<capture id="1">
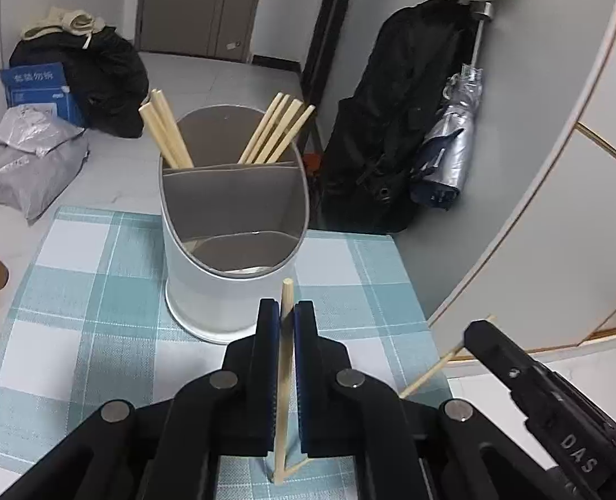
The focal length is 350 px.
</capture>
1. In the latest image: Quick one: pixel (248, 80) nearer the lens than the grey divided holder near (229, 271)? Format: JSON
{"answer": false}
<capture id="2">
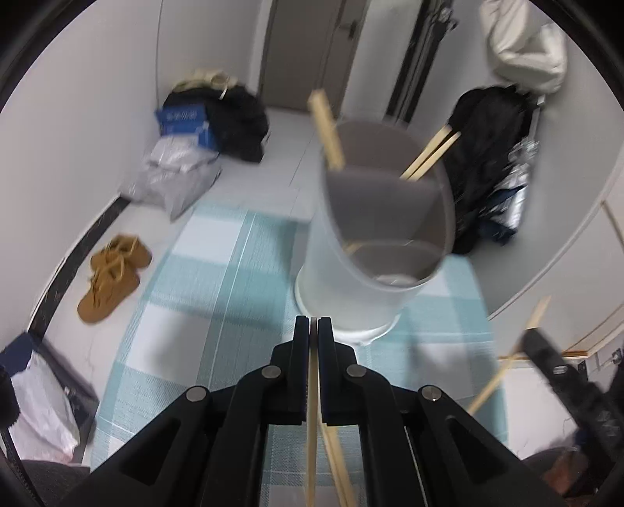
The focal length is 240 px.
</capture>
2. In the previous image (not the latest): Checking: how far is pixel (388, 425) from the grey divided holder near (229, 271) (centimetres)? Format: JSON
{"answer_cm": 18.6}
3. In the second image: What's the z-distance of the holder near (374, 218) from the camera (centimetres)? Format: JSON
{"answer_cm": 21.6}
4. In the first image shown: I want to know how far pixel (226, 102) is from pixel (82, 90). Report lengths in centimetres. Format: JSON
{"answer_cm": 83.8}
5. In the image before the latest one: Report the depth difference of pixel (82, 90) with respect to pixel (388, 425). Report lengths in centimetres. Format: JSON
{"answer_cm": 85.4}
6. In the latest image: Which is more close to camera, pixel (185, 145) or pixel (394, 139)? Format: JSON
{"answer": "pixel (394, 139)"}
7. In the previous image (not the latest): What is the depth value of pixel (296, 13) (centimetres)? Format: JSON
{"answer_cm": 196.0}
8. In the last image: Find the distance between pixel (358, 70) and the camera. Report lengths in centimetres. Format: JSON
{"answer_cm": 164.8}
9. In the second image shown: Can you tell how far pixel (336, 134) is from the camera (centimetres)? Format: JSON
{"answer_cm": 18.3}
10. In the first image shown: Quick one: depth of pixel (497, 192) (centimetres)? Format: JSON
{"answer_cm": 42.7}
